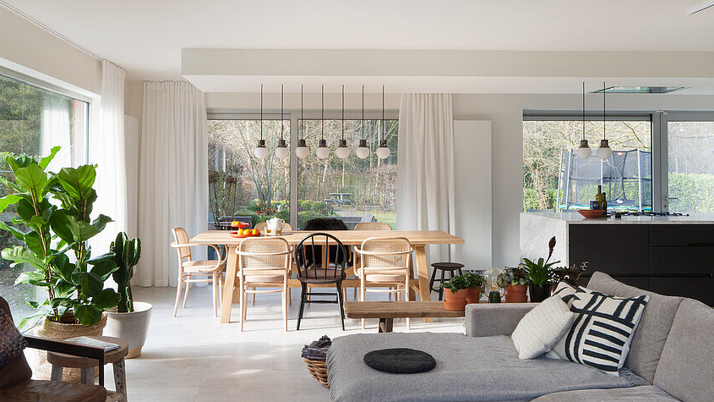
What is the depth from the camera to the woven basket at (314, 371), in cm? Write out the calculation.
Opposite edges: (313, 359), (326, 388)
True size across the view ≈ 20.0 cm
Size in the image = √((326 − 313)² + (388 − 359)²) = 32 px
Focal length ≈ 720 px
Depth = focal length × true size / size in the image = 720 × 20.0 / 32 = 450.0 cm
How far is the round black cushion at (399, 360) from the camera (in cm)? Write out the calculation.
Opposite edges: (363, 360), (435, 360)
True size across the view ≈ 33.8 cm
Size in the image = 435 − 363 = 72 px
Depth = focal length × true size / size in the image = 720 × 33.8 / 72 = 338.0 cm
